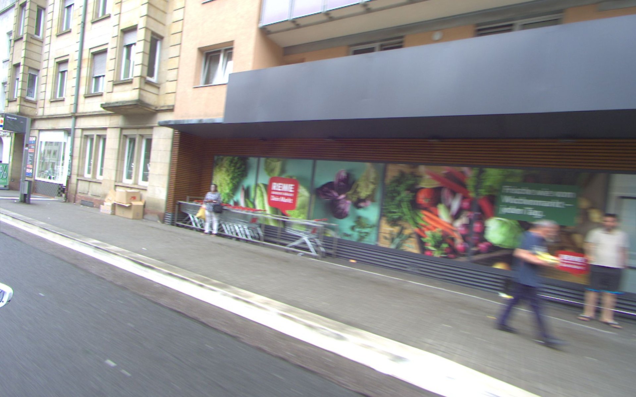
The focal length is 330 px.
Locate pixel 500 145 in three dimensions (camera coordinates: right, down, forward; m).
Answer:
(3.87, -1.28, 6.99)

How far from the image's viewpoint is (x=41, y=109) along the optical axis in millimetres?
17448

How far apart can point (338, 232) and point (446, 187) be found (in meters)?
2.99

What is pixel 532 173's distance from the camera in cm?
668

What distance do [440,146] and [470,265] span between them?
2694 millimetres

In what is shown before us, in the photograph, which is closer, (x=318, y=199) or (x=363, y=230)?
(x=363, y=230)

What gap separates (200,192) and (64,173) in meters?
9.38

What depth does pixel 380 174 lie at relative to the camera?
27.6 feet

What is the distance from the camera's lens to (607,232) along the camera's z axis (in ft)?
18.5

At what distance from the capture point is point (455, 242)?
7.34 metres

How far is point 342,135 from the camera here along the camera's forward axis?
868cm

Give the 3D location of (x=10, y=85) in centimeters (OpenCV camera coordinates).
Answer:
(-1720, -655, 1821)

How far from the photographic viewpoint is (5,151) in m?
20.1

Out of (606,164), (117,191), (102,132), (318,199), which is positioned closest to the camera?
(606,164)

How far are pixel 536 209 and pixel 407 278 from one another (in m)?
2.95

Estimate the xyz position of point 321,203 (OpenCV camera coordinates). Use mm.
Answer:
(70, -103, 9294)

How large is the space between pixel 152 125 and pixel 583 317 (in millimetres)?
13333

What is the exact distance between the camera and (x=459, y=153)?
7382mm

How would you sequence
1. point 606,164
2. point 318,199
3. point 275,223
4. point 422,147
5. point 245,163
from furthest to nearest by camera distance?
point 245,163 → point 275,223 → point 318,199 → point 422,147 → point 606,164

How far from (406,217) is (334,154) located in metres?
2.65

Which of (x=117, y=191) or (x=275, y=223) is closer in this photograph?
(x=275, y=223)

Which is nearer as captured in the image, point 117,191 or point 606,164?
point 606,164

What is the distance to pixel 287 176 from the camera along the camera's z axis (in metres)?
10.0
